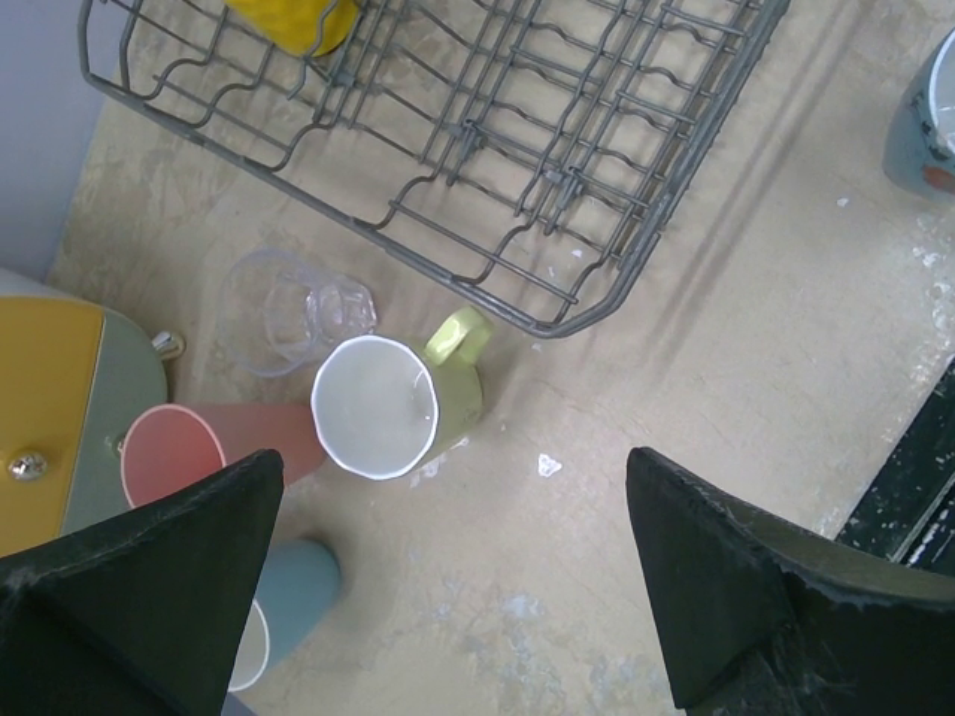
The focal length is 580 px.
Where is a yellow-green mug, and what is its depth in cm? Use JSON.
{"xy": [393, 402], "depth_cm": 41.0}
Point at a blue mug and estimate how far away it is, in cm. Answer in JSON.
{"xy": [300, 581], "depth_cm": 42.5}
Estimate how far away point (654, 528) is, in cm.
12.3
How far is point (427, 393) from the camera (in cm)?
44.1
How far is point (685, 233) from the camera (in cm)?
38.3
